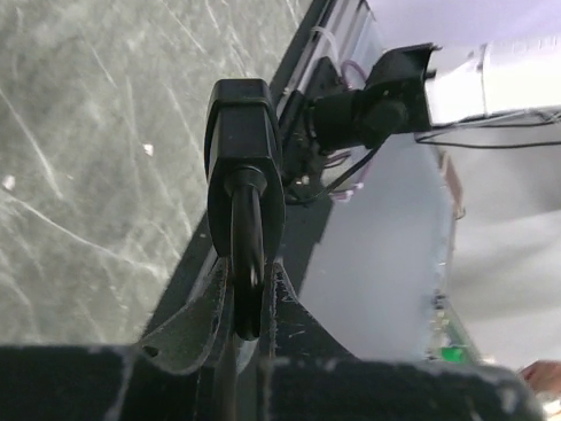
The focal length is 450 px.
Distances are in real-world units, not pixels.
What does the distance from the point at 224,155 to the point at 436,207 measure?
82.7 centimetres

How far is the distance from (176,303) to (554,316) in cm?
144.6

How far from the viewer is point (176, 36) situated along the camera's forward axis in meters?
0.38

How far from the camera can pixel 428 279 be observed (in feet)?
2.69

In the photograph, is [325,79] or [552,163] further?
[552,163]

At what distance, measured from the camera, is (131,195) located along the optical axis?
1.077ft

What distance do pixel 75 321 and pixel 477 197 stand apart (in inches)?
39.99

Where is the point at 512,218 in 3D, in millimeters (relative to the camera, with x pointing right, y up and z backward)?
(575, -20, -1114)

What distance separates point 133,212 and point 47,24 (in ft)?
0.45

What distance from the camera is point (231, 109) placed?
15.1 cm

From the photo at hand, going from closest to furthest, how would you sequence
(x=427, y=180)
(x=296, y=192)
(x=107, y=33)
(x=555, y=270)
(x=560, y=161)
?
(x=107, y=33) < (x=296, y=192) < (x=427, y=180) < (x=560, y=161) < (x=555, y=270)

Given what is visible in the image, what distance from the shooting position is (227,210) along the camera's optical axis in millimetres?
143

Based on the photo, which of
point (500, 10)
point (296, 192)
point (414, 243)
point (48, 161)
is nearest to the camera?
point (48, 161)

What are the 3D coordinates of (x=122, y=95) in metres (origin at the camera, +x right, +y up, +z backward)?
(-0.117, 0.084, -0.329)

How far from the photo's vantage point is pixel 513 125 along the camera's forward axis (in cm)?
74.9

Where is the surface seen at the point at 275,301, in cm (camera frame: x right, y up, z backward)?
(-0.1, -2.1, -10.4)

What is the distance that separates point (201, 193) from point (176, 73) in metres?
0.10

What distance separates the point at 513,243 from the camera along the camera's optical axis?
3.898ft

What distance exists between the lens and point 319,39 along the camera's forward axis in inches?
22.64

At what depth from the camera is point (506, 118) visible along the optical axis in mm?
743

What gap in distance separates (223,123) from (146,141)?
217 mm

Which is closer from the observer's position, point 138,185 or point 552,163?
point 138,185
